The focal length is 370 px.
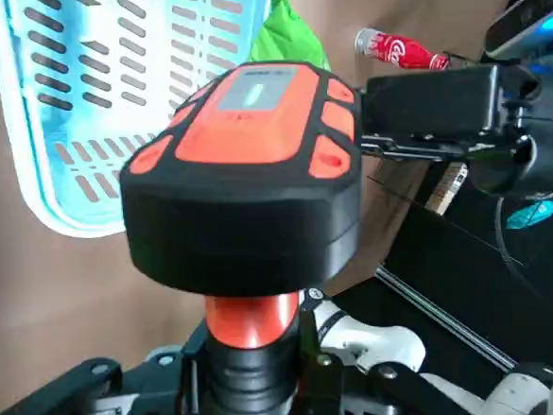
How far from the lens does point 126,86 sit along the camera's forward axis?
0.48 metres

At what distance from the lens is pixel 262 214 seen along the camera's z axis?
0.08 meters

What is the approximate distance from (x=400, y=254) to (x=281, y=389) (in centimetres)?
145.8

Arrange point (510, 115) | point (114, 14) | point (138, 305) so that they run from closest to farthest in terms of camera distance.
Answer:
point (510, 115) < point (114, 14) < point (138, 305)

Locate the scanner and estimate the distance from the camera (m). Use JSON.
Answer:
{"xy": [250, 167], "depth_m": 0.085}

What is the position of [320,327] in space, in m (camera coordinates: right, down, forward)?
(0.099, 0.268, 0.816)

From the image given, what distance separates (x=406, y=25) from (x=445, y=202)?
0.49 m

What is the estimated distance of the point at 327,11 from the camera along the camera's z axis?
646 mm

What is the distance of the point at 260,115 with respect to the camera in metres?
0.10

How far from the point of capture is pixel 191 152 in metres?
0.09

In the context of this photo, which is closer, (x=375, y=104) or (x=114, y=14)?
(x=375, y=104)

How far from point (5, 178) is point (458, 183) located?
1.04 metres

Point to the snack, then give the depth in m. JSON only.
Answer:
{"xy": [292, 40], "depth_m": 0.237}

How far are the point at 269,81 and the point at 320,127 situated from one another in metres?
0.04

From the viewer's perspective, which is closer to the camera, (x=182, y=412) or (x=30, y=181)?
(x=182, y=412)

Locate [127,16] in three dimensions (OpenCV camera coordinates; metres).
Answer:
(-0.178, -0.227, 0.436)

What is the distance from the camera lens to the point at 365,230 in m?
1.24

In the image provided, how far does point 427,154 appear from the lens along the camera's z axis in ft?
0.67

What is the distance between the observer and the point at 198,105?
119 millimetres
